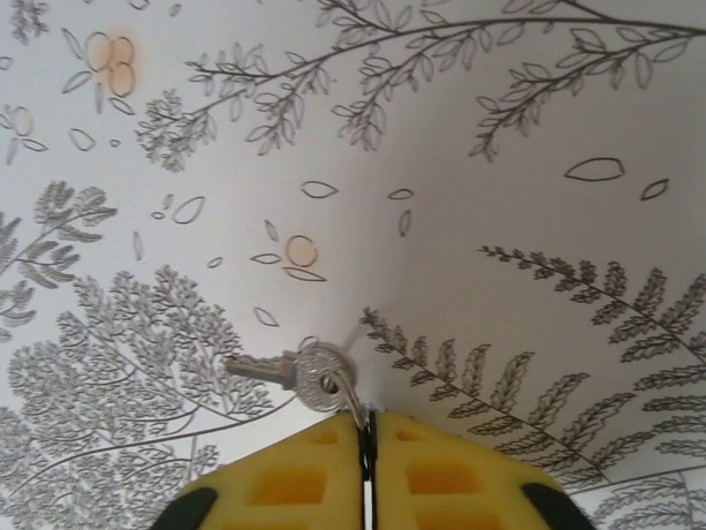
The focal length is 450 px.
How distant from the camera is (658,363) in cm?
7.5

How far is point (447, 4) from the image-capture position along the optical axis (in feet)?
0.252

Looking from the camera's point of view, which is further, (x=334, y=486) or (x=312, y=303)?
(x=312, y=303)

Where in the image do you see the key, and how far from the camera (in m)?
(291, 371), 0.107 m

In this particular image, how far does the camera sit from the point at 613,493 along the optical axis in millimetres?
83

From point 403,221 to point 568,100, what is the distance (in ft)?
0.115

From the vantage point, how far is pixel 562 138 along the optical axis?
7.4cm

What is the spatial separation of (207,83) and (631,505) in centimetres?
12.1

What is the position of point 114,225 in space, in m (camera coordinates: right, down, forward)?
(-0.064, -0.011, 0.121)

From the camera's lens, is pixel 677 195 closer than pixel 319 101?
Yes

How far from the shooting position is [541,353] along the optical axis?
0.083m

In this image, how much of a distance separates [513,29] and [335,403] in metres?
0.083

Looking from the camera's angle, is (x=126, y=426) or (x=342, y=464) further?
(x=126, y=426)

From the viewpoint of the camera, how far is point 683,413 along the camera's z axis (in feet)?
0.247

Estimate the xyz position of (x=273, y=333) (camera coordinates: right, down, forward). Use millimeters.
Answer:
(-19, 16, 107)

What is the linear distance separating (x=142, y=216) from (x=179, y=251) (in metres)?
0.014

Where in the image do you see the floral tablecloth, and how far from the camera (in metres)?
(450, 160), 0.082 metres

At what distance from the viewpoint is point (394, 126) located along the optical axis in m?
0.085

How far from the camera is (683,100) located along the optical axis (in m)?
0.066
